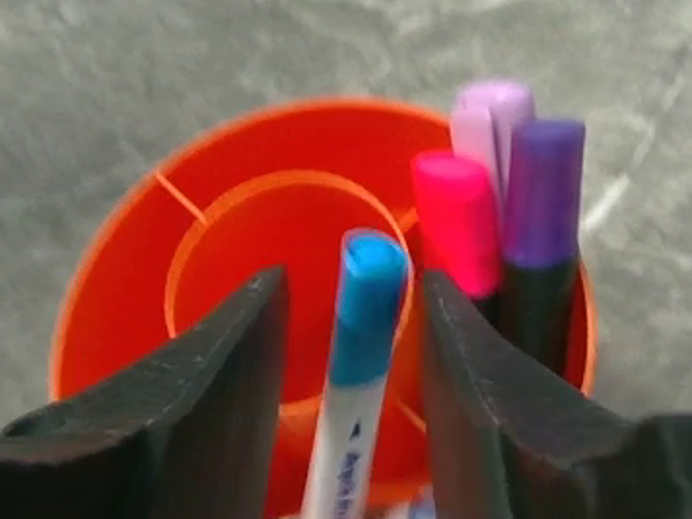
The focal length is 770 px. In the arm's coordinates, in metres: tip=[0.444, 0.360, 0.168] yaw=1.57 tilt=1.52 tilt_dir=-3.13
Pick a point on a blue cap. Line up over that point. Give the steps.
Blue cap: pixel (368, 300)
Going straight down, the gripper lands at: (402, 404)
Gap right in the image ≈ 0.006 m, after correcting for the viewing angle (in raw pixels, the point is left of the landing spot)
Gap up in the image ≈ -0.009 m, after correcting for the viewing angle (in raw pixels, the point is above the landing spot)
Image right, in the arm's axes = (cos(yaw), sin(yaw)) = (cos(1.57), sin(1.57)) = (0.001, 1.000)
Image up, in the arm's axes = (-sin(yaw), cos(yaw)) = (-1.000, 0.001)
Move = gap right × image right + gap up × image up = 0.006 × (0.001, 1.000) + (-0.009) × (-1.000, 0.001) = (0.009, 0.006) m
Goal = tip + move = (0.444, 0.360) + (0.009, 0.006) = (0.453, 0.366) m
Length of the move = √(0.009² + 0.006²) = 0.011 m
Lined up already (within 0.02 m)? 0.011 < 0.02, so yes
